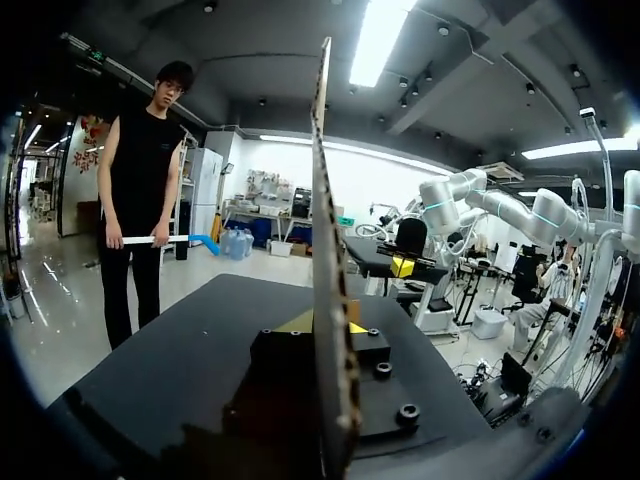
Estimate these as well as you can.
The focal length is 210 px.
Calculate the distance from the point at (396, 105) to the point at (428, 389). (in m) -> The distance is about 4.51 metres.
The point at (201, 116) — depth? (in m) -> It's 3.67 metres away.
In this picture, how far from the camera is the point at (175, 329)? (in m) -> Estimated at 0.35 metres.
For this image, determine the depth of the point at (424, 155). (in m) -> Roughly 4.43 metres from the viewpoint.
The point at (396, 105) is less than 7 metres from camera, true? (Y/N) -> Y
In terms of depth, which comes first from the camera: the point at (428, 389) or the point at (472, 375)? -> The point at (428, 389) is nearer.
what's the real distance the point at (250, 140) to the point at (201, 116)
(in m) -> Approximately 1.42 metres.
Depth of the point at (250, 140) from the viewer? (in m) -> Depth: 4.63 metres.
